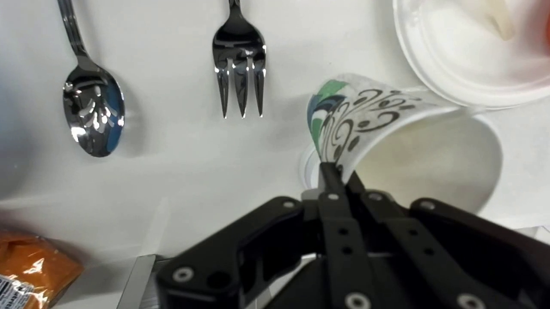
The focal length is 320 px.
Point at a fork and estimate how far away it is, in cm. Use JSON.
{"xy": [239, 44], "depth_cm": 24.7}
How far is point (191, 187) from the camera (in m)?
0.321
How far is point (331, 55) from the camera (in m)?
0.264
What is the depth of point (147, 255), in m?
0.362
